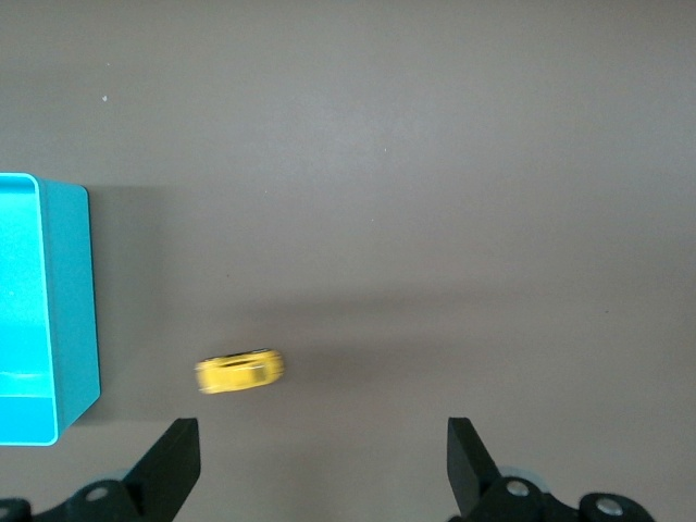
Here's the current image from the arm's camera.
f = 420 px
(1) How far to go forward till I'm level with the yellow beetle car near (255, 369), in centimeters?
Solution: about 39.3 cm
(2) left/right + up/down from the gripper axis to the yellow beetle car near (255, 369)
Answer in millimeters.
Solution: left: 120 mm, down: 112 mm
